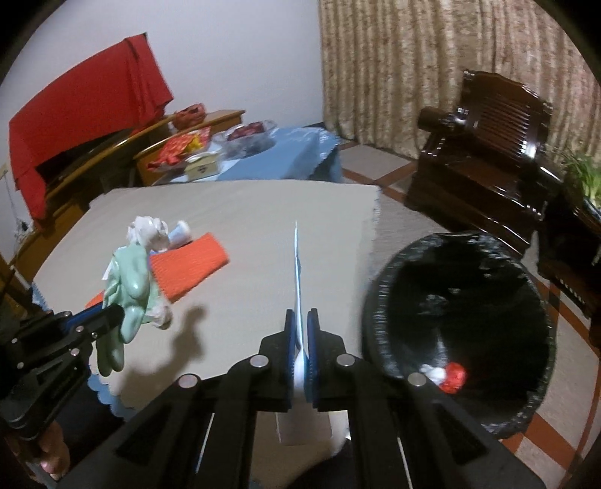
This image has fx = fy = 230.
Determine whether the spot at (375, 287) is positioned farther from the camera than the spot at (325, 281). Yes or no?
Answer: No.
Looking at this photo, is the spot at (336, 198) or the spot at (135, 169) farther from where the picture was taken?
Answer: spot at (135, 169)
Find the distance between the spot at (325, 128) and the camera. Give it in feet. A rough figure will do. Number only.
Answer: 8
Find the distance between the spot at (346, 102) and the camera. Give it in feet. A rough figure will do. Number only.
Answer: 7
